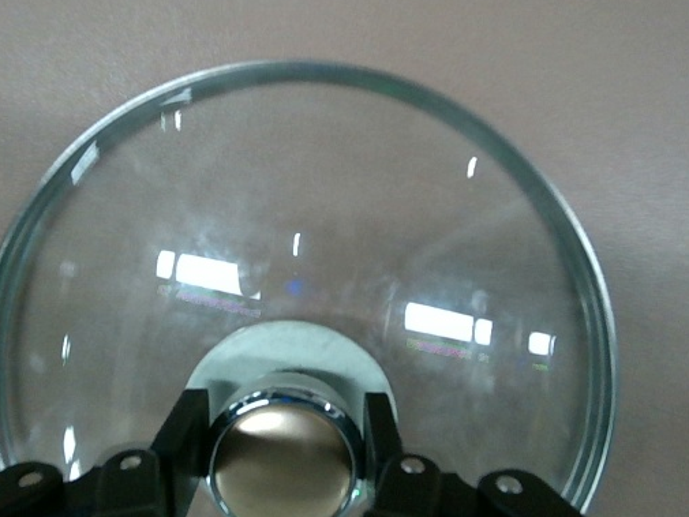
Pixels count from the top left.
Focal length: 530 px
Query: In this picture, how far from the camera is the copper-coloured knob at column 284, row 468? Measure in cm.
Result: The camera is 14.1 cm from the copper-coloured knob at column 284, row 468.
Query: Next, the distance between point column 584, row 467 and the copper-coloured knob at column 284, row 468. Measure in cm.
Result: The distance is about 13.4 cm.
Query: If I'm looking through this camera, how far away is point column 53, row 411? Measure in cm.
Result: 20.6 cm, roughly.
